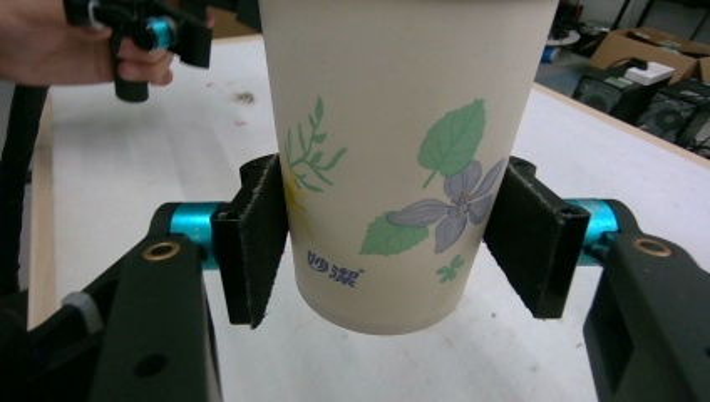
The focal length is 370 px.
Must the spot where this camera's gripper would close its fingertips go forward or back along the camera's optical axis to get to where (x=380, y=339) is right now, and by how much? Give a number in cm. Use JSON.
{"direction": "forward", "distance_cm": 7.4}

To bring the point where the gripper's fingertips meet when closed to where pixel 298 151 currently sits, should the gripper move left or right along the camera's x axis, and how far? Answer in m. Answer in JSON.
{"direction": "left", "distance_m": 0.021}

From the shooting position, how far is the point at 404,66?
0.06 m

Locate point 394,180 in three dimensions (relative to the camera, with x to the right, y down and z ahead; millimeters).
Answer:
(8, -4, 74)

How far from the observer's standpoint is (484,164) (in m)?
0.08

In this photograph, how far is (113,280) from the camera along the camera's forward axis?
6.7 centimetres

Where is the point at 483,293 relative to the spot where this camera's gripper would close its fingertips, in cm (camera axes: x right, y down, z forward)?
(6.6, 4.8, 10.0)

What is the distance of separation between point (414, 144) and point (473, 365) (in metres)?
0.15

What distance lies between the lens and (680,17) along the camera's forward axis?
2.53 metres

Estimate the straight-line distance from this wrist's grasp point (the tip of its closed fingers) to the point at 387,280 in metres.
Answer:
0.03

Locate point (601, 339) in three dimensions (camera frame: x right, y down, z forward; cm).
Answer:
(4.8, 2.7, 7.0)

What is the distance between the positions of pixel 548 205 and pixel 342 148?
0.04m

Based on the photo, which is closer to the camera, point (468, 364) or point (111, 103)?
point (468, 364)

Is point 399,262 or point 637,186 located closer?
point 399,262

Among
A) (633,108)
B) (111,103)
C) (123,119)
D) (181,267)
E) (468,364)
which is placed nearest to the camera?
(181,267)

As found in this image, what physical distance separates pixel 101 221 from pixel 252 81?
0.790 ft

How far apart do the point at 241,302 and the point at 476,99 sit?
2.47 inches

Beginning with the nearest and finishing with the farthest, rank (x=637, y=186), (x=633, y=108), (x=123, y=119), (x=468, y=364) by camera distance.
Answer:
(x=468, y=364)
(x=637, y=186)
(x=123, y=119)
(x=633, y=108)

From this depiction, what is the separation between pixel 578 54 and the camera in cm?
282.6

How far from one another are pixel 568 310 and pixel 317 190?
0.633 feet

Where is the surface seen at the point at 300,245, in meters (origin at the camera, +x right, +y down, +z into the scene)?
(-0.014, 0.012, 0.097)

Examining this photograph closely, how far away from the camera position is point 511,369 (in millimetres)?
179

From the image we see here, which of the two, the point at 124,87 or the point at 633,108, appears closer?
the point at 124,87

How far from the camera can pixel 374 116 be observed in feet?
0.22

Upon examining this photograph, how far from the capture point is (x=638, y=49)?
2108mm

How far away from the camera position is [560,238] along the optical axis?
0.07 m

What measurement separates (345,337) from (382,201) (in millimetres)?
129
